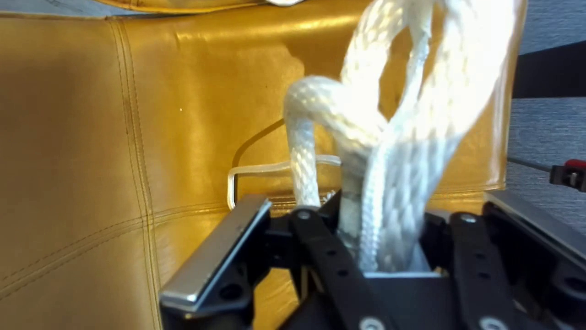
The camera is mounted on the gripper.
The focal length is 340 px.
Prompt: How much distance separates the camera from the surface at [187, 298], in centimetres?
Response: I'd estimate 8.4 cm.

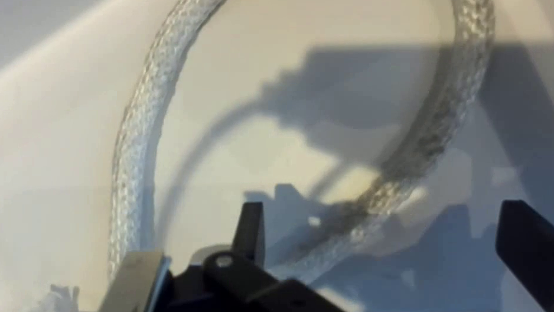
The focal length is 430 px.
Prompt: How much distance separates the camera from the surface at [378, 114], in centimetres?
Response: I'd estimate 19.0 cm.

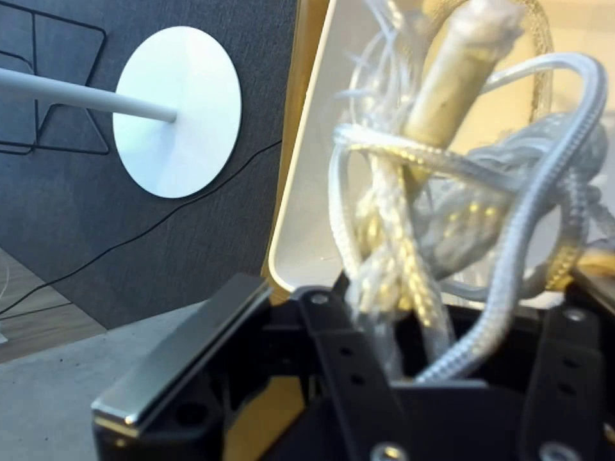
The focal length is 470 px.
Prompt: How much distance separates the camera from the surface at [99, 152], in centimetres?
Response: I'd estimate 174.7 cm.

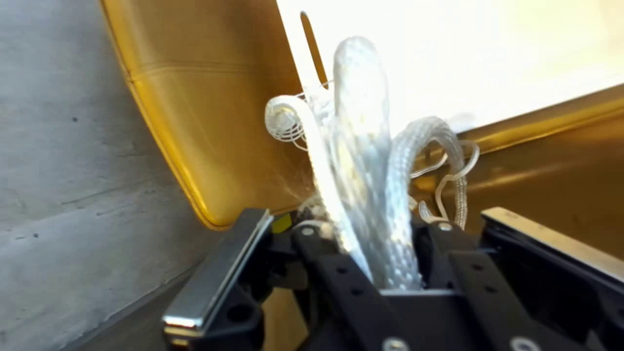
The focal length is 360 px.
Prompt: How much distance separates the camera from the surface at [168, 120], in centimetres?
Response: I'd estimate 35.9 cm.

